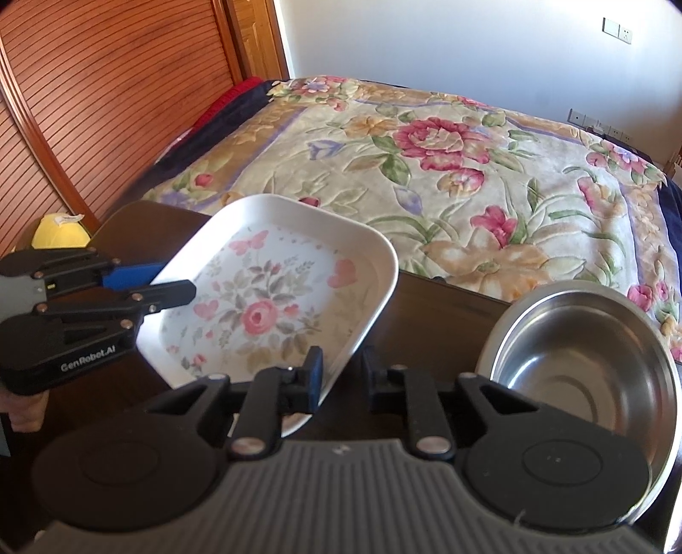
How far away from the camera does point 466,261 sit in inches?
20.14

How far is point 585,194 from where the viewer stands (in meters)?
0.57

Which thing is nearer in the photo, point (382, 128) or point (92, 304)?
point (92, 304)

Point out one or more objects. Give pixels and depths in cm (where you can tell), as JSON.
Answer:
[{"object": "wooden slatted door", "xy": [85, 106]}, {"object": "yellow soft toy", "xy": [58, 230]}, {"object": "steel bowl", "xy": [584, 353], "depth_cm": 13.6}]

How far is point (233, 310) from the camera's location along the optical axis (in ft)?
0.55

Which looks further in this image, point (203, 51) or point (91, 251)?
point (203, 51)

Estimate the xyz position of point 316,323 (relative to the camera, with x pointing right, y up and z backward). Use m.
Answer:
(-0.014, -0.020, -0.158)

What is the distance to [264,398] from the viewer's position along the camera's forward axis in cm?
7.4

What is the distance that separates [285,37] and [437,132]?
55.25 inches

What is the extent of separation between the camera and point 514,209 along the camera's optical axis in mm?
570

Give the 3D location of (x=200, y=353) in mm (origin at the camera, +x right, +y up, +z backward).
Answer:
(-77, -37, -153)

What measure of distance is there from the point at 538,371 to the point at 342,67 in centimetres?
188.4

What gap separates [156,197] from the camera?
1.951ft

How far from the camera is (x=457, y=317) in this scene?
17.0 cm

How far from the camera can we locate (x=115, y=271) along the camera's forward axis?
16.8 centimetres

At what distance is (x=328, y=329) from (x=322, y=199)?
1.676 ft

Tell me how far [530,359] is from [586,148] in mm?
915

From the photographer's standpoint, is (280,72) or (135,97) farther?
(280,72)
